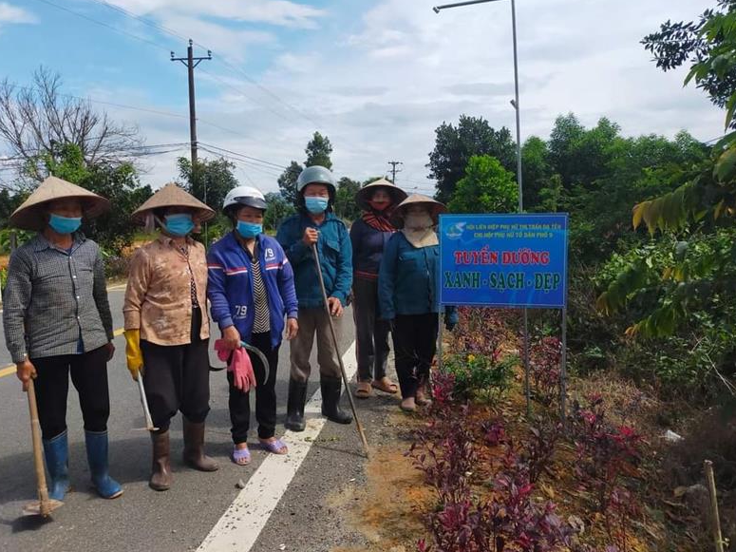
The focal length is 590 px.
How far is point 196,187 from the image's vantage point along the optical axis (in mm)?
24751

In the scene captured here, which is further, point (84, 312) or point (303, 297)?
point (303, 297)

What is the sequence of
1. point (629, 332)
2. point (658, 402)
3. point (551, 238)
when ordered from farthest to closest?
point (658, 402) → point (551, 238) → point (629, 332)

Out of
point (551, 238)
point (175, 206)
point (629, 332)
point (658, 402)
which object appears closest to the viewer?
point (629, 332)

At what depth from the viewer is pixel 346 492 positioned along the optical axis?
3468 mm

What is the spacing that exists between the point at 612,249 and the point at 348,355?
13.3 ft

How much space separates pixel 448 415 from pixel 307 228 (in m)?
1.67

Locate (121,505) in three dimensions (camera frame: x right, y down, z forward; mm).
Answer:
(-1407, 1309, 3364)

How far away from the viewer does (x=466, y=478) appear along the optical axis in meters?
3.39

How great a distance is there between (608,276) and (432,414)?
349cm

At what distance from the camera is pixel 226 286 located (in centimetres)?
385

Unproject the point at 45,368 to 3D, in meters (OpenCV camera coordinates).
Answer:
(-1.79, 0.51, 3.28)

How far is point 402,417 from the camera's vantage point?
4777mm

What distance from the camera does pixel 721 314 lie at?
5.62 m

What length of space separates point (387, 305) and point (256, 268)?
1282mm

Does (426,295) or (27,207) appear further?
(426,295)

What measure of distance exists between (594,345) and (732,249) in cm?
483

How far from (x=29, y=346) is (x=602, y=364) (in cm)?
541

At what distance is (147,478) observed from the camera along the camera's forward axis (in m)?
3.73

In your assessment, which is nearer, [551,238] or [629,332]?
[629,332]

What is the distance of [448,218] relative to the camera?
14.8 feet

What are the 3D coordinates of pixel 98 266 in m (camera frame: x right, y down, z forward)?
(-1.62, -0.06, 3.53)

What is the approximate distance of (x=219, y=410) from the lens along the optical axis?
5.09m
